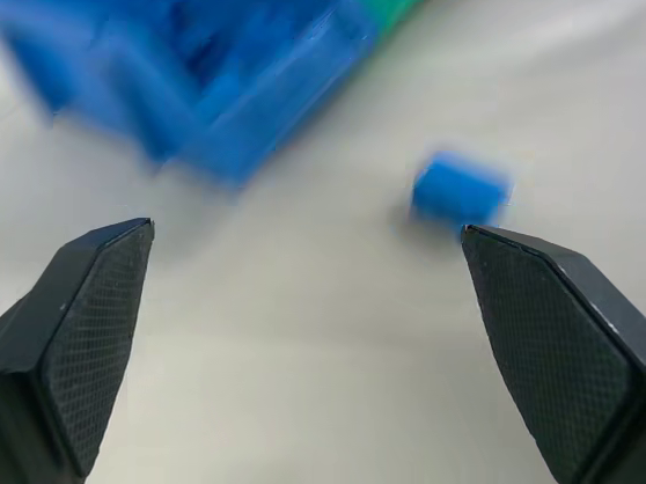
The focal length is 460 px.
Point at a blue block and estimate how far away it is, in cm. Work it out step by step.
Pixel: (456, 193)
Opposite edges: (419, 177), (496, 210)
Span in pixels = sqrt((496 - 419)**2 + (210 - 177)**2) = 84 px
Physical span ~ 3.1 cm
Depth = focal length * physical span / span in pixels = 460 * 3.1 / 84 = 17.0 cm
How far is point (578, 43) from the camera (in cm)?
23.7
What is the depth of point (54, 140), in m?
0.26
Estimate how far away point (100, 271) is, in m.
0.07
